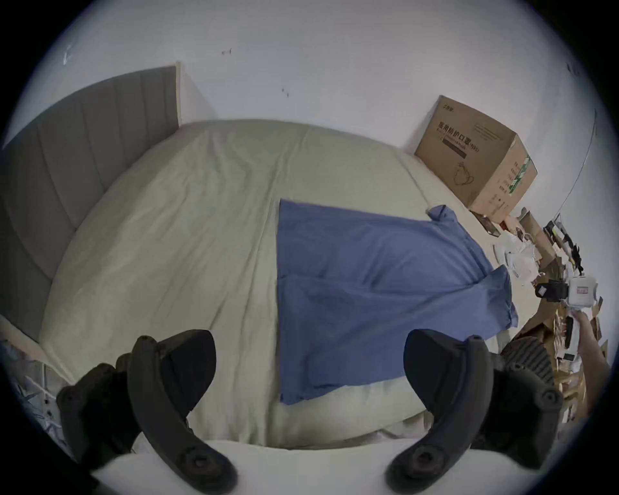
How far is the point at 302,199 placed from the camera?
1.285 ft

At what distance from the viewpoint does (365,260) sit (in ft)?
1.035

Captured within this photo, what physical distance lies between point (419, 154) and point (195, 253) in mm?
1367

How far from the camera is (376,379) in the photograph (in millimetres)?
192

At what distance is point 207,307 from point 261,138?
0.629 metres

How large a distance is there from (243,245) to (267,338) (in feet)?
0.501

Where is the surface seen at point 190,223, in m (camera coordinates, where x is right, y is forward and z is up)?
(-0.222, 0.293, 0.046)

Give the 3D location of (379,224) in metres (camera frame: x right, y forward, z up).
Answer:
(0.155, 0.389, 0.053)

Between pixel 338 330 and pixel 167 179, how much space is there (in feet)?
1.694

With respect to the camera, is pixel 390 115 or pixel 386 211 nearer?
pixel 386 211

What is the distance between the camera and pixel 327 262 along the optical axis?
0.298 m

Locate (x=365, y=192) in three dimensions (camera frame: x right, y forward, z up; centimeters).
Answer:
(15.3, 47.1, 15.2)

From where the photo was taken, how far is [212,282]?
0.238 meters

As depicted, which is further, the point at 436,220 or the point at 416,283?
the point at 436,220

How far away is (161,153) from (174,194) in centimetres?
33.4

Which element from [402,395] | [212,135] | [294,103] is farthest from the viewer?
[294,103]

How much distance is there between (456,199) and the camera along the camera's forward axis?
2.333ft

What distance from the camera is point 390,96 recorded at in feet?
2.445

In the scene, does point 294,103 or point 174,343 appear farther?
point 294,103

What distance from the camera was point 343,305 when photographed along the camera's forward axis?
0.255 meters

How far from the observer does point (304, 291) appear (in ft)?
0.850

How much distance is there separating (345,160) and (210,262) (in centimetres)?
55.7

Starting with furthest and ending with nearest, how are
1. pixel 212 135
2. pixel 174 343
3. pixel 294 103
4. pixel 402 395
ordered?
pixel 294 103
pixel 212 135
pixel 402 395
pixel 174 343
